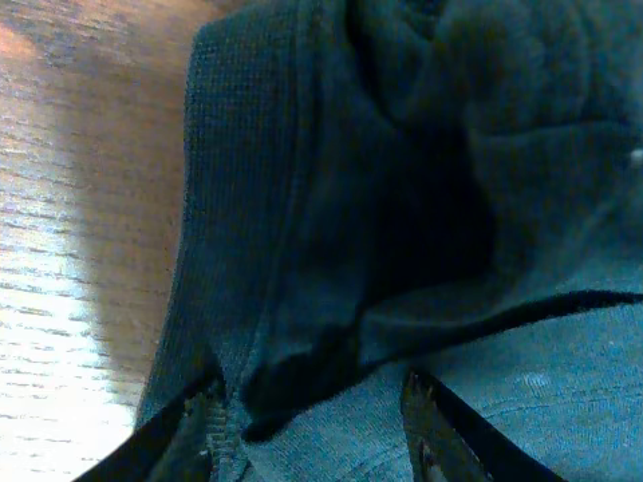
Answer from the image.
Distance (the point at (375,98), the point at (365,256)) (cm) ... 3.1
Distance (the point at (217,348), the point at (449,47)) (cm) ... 7.3
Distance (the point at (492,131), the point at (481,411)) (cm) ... 6.6
